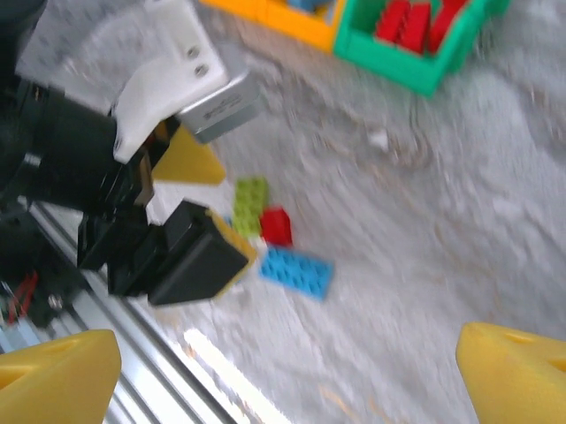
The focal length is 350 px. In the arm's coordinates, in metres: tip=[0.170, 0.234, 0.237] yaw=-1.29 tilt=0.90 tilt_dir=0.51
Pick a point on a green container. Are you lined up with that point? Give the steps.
Green container: pixel (421, 74)
Where the gripper would land, going straight down: (361, 357)
Gap right in the image ≈ 0.088 m
Gap up in the image ≈ 0.246 m
Image right, in the arm's axes = (cos(yaw), sin(yaw)) = (cos(-1.29), sin(-1.29)) = (0.277, -0.961)
Image up, in the arm's axes = (-sin(yaw), cos(yaw)) = (0.961, 0.277)
Move = gap right · image right + gap up · image up = 0.088 · (0.277, -0.961) + 0.246 · (0.961, 0.277) = (0.261, -0.016) m
New position = tip + move = (0.170, 0.234) + (0.261, -0.016) = (0.431, 0.218) m
Length of the move = √(0.261² + (-0.016)²) = 0.261 m
Lined up (within 0.02 m)? 0.261 ≥ 0.02, so no
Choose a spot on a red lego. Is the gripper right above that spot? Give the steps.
Red lego: pixel (276, 223)
Where the gripper would land, going straight down: (361, 357)
Gap right in the image ≈ -0.064 m
Gap up in the image ≈ 0.118 m
Image right, in the arm's axes = (cos(yaw), sin(yaw)) = (cos(-1.29), sin(-1.29)) = (0.277, -0.961)
Image up, in the arm's axes = (-sin(yaw), cos(yaw)) = (0.961, 0.277)
Move = gap right · image right + gap up · image up = -0.064 · (0.277, -0.961) + 0.118 · (0.961, 0.277) = (0.096, 0.094) m
New position = tip + move = (0.170, 0.234) + (0.096, 0.094) = (0.266, 0.328) m
Length of the move = √(0.096² + 0.094²) = 0.134 m
Lined up (within 0.02 m)? 0.134 ≥ 0.02, so no
